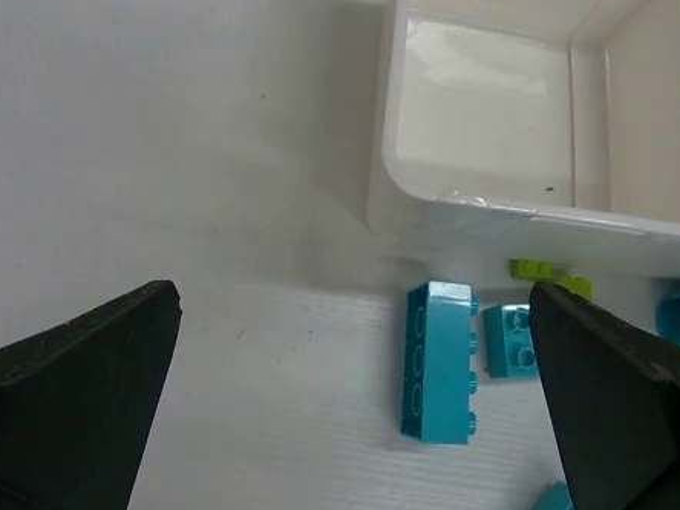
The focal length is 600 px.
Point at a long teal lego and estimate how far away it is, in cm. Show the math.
Location: (440, 342)
Endpoints: (438, 441), (440, 282)
Apparent span = √((440 − 438)² + (441 − 282)²) = 159 px
Actual span ≈ 6.3 cm
Distance = focal length × actual span / apparent span = 600 × 6.3 / 159 = 23.8 cm
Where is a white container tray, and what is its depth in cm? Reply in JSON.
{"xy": [628, 75], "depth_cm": 30.7}
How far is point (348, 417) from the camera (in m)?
0.257
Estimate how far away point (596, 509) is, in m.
0.106
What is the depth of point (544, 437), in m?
0.274
